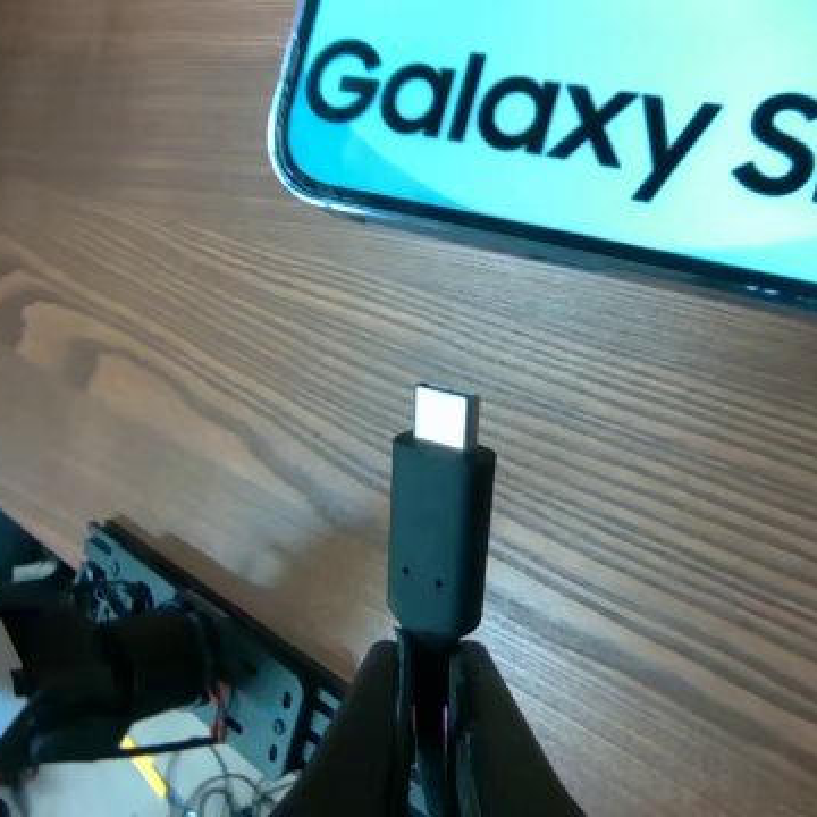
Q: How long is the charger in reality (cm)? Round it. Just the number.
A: 3
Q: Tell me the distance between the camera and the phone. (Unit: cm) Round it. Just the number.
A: 6
